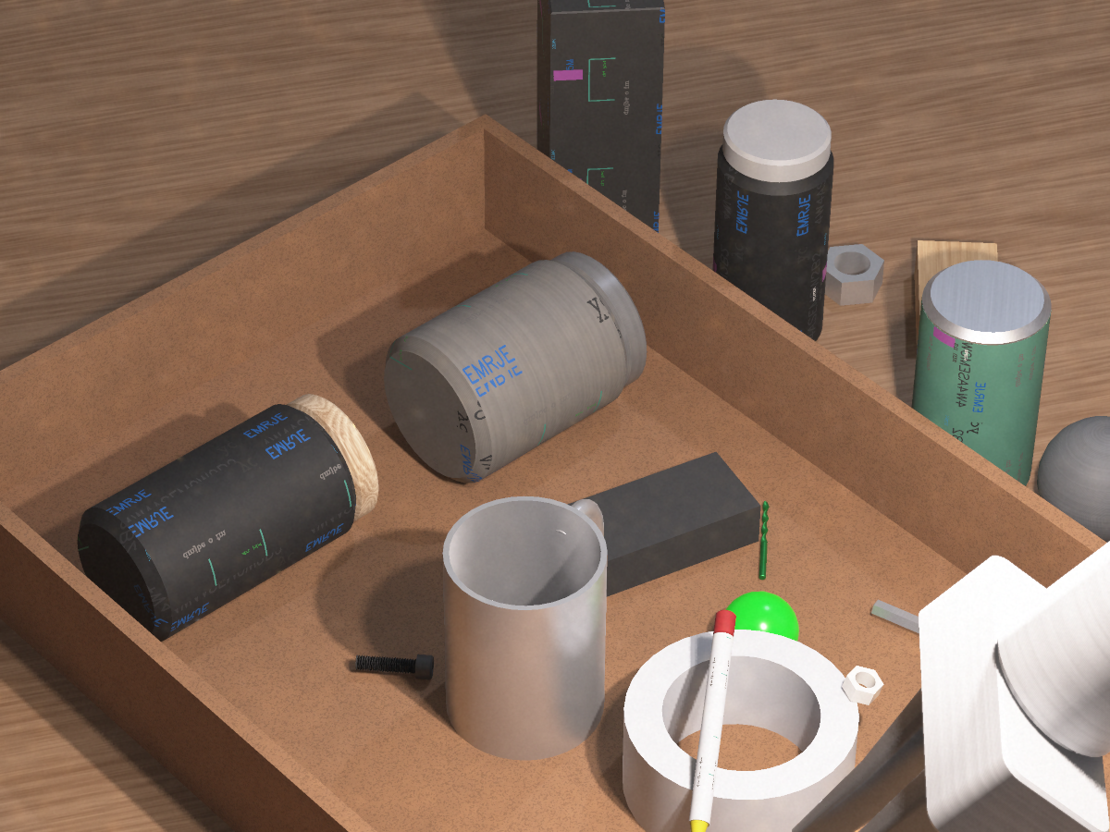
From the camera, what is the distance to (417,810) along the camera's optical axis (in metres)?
1.764

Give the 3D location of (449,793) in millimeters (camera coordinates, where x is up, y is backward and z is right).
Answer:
(-183, -1772, -51)

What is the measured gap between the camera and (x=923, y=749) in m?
1.301

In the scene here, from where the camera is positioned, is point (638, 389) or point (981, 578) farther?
point (638, 389)

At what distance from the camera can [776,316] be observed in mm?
1929

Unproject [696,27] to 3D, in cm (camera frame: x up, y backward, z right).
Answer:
(23.9, -225.1, 8.7)

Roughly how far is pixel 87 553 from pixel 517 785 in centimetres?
25.1

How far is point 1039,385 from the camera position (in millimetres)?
1891

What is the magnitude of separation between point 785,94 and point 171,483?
1.800 feet

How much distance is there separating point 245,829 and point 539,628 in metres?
0.172

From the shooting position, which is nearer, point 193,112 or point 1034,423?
point 1034,423

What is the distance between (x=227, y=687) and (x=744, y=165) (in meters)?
0.390

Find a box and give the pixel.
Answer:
[604, 96]

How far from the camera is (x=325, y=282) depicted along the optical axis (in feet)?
6.638

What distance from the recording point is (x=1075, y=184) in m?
2.136

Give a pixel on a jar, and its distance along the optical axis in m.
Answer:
(514, 365), 1.893 m

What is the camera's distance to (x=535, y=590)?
5.960 ft

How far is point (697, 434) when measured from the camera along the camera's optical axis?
1967 mm
